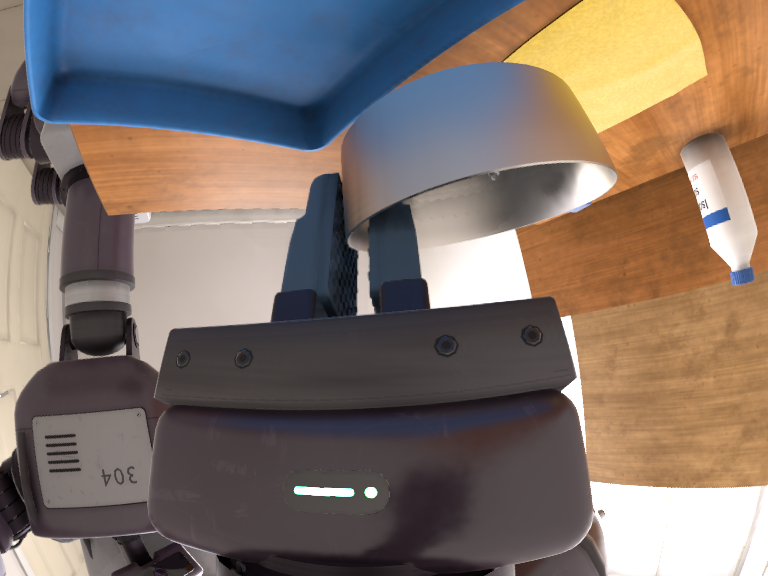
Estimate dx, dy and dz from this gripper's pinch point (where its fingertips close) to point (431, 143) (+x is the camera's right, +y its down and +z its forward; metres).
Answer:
(0.019, -0.002, -0.055)

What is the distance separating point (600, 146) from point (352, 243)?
0.088 m

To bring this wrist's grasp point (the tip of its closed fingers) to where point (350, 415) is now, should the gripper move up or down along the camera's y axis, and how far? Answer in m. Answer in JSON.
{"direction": "down", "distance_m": 0.055}

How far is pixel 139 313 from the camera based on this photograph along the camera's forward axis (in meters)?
1.631

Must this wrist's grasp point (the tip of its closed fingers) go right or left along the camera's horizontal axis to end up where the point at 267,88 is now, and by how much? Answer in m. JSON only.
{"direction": "left", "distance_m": 0.051}

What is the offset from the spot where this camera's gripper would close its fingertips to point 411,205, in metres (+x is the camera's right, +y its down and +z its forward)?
(0.021, -0.009, 0.030)

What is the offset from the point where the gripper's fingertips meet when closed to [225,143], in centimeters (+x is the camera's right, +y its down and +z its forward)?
(-9.2, -6.0, 5.4)

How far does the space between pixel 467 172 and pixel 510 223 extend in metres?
0.098

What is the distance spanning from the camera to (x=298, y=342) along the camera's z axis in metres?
0.068

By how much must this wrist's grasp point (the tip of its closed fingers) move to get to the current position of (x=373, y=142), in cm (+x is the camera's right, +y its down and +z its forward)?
(0.5, -0.8, -4.4)

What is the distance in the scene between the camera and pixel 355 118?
14.6cm

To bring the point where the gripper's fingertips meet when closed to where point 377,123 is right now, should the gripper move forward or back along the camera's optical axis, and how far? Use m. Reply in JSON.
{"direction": "back", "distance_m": 0.045}

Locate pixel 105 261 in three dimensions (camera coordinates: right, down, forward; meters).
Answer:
(-0.479, -0.046, 0.433)

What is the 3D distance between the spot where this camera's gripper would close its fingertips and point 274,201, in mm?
188

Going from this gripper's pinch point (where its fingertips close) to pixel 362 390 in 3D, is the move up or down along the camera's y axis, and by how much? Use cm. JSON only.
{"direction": "down", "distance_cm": 5.1}

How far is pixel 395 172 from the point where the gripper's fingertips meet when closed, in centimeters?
5.1

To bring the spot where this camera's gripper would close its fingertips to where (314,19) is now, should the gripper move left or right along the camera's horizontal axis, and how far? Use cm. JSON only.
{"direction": "left", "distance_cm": 2.1}

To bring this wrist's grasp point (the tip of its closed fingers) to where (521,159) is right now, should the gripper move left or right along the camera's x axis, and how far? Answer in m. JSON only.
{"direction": "right", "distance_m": 0.038}

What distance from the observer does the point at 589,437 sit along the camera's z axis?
51.3 cm

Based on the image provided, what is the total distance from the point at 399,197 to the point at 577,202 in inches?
3.66
